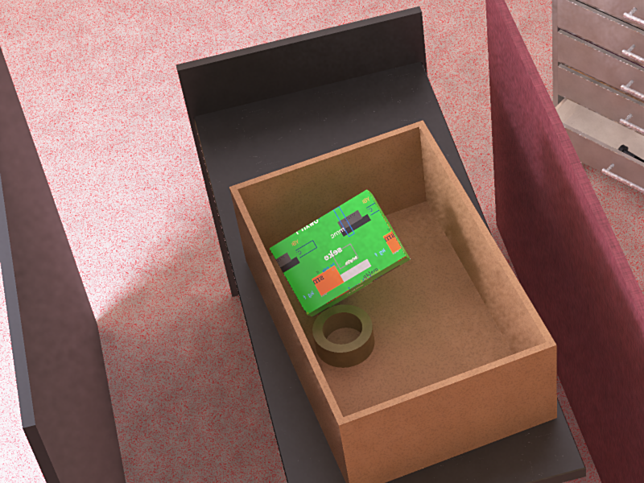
### Let me know the depth of the box at column 340, row 253. Reply in plain English.
The estimated depth of the box at column 340, row 253 from the camera is 3.11 m.

### does the surface at column 436, row 377 sit closer to the lens than the surface at column 16, row 31 does
(Y/N)
Y

### What's the depth to the surface at column 411, row 340? Reply in plain English.
The estimated depth of the surface at column 411, row 340 from the camera is 3.15 m.

### Tell me how far into the scene the surface at column 170, row 44 sits, measured from the camera. Reply in plain English.
The image puts the surface at column 170, row 44 at a depth of 4.72 m.

### Quick one: the surface at column 362, row 297 nearer the lens than the surface at column 577, row 426? (Y/N)
Y

### So how far away from us is the surface at column 505, row 235 in this picture? Reply in plain English.
From the viewpoint of this photo, the surface at column 505, row 235 is 4.06 m away.

### how far is the box at column 340, row 253 from the surface at column 362, row 297 in real life
Reply in plain English.
A straight line from the surface at column 362, row 297 to the box at column 340, row 253 would be 0.16 m long.

